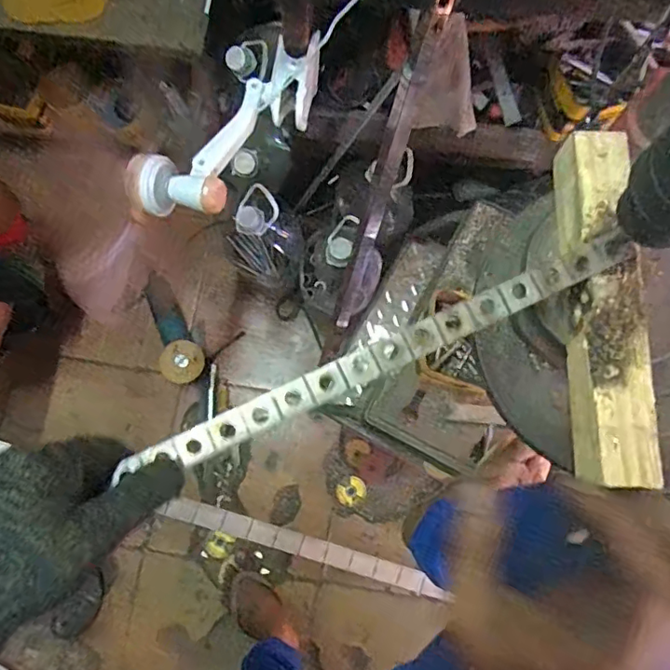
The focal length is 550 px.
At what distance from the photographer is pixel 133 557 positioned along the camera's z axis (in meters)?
1.207

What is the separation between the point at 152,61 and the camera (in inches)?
41.06

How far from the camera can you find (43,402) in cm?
126.4

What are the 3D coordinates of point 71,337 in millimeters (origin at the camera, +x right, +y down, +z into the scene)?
(-594, 6, 1242)

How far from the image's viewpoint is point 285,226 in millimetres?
1116

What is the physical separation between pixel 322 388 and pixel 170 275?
1017mm

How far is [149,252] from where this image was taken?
1.226 meters

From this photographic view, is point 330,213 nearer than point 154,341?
Yes

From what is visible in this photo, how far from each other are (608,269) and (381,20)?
660 millimetres

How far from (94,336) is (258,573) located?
64.7 cm

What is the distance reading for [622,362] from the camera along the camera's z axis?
34.3cm

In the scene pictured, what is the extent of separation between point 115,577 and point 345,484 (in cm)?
54.1

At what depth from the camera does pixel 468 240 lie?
2.851ft

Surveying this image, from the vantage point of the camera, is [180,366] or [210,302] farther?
[210,302]

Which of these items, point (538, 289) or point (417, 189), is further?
point (417, 189)

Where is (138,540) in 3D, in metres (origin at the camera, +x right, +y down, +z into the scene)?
(-0.428, 0.447, 1.198)

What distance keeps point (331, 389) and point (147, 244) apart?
99.4 centimetres

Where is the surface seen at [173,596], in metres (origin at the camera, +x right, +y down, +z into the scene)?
(-0.356, 0.579, 1.215)

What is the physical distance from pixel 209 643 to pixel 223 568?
16.3 cm

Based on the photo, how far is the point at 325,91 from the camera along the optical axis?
0.919m

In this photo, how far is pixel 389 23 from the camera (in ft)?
2.751

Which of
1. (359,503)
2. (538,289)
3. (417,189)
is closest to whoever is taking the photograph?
(538,289)

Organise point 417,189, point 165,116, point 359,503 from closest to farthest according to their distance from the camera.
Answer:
point 417,189, point 165,116, point 359,503
